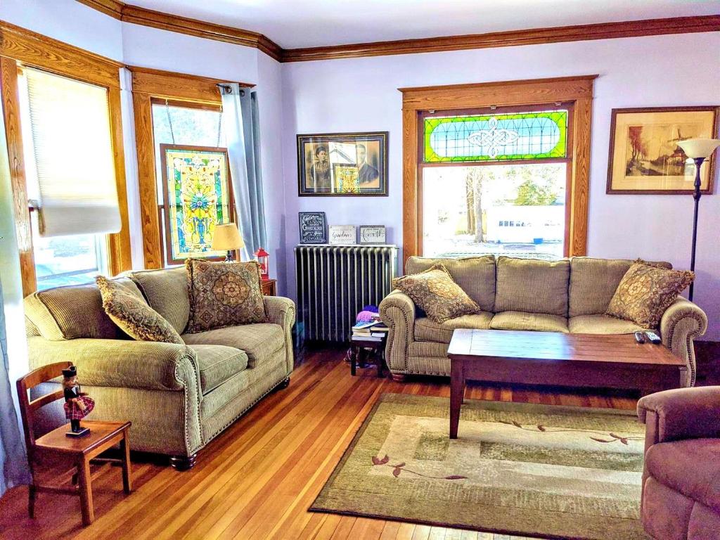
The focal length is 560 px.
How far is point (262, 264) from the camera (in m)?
4.604
